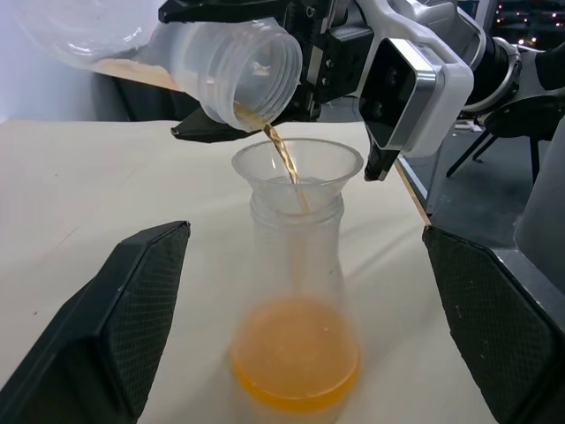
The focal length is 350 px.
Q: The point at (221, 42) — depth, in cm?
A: 13 cm.
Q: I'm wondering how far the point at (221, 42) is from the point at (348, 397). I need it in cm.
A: 20 cm.
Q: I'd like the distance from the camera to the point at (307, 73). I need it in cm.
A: 15 cm.
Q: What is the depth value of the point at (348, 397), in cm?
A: 20 cm.
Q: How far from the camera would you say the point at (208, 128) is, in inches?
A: 7 in.
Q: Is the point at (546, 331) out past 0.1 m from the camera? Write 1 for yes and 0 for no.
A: 0
